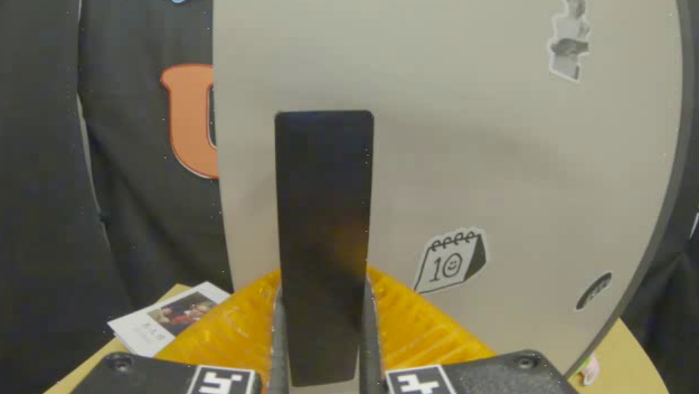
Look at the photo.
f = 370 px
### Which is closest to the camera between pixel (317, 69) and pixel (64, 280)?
pixel (317, 69)

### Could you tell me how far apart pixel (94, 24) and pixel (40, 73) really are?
8.7 in

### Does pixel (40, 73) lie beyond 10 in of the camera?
yes

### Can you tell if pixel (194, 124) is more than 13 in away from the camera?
yes

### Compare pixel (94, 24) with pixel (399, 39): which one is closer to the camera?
pixel (399, 39)

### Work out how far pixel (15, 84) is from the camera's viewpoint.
22.6 in

